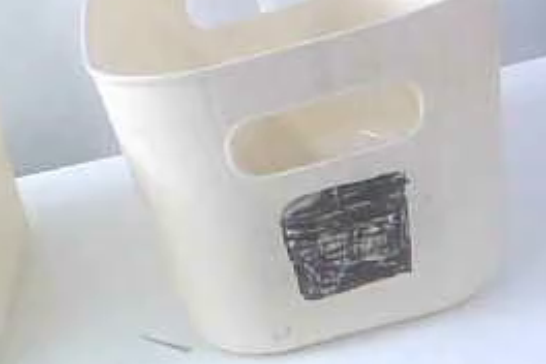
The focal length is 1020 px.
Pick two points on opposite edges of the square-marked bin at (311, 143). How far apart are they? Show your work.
True size ≈ 13.5 cm
Edges: (136, 174), (497, 75)
Size in the image = √((497 - 136)² + (174 - 75)²) = 374 px
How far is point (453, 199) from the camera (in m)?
0.380
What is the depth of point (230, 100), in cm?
34.6
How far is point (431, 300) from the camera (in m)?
0.407
